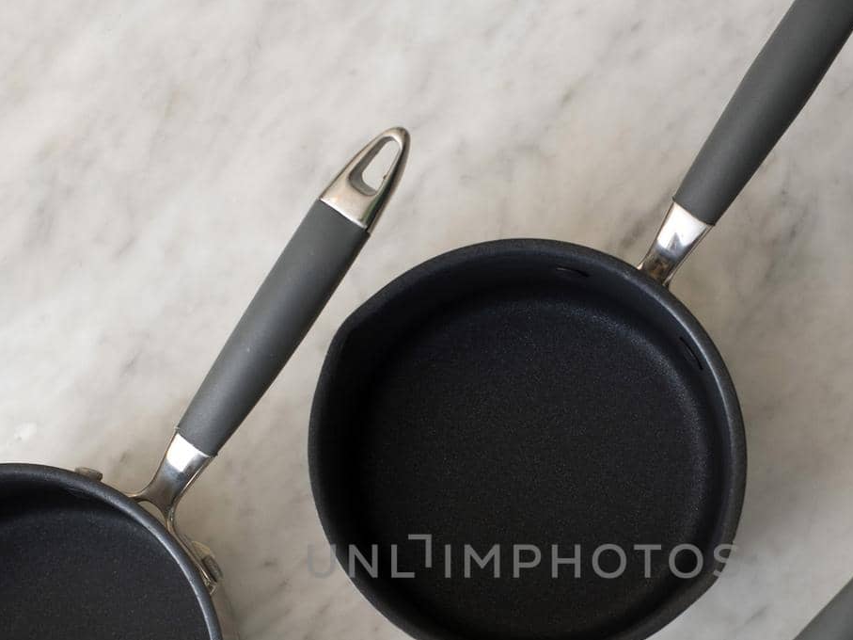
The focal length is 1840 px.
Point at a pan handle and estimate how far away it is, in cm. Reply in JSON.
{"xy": [279, 317], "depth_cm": 64.9}
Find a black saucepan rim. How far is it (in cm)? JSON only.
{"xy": [565, 262], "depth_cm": 67.6}
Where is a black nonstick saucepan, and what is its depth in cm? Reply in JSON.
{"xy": [562, 406], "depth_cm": 72.8}
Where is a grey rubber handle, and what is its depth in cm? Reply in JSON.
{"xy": [774, 89], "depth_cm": 64.1}
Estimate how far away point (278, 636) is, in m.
0.737
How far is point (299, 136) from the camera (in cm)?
74.0
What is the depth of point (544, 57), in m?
0.735
